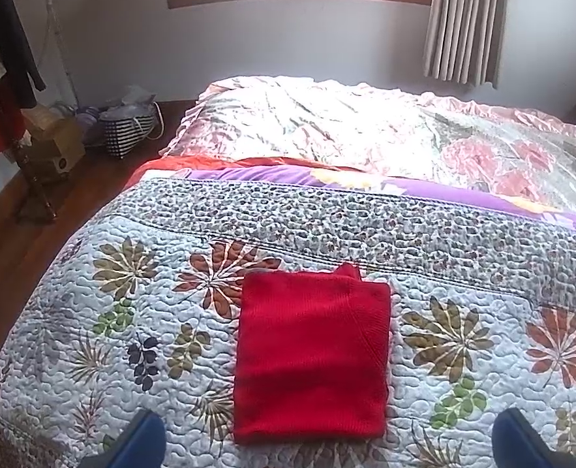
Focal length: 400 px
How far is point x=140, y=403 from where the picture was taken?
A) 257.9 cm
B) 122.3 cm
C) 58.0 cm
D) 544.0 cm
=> C) 58.0 cm
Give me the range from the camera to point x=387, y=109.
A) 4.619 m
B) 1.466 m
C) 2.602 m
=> B) 1.466 m
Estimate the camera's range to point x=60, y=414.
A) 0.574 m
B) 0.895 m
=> A) 0.574 m
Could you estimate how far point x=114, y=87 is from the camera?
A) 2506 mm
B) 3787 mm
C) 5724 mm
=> A) 2506 mm
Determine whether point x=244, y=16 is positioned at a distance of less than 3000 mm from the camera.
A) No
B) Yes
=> B) Yes
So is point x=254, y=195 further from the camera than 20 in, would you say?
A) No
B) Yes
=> B) Yes
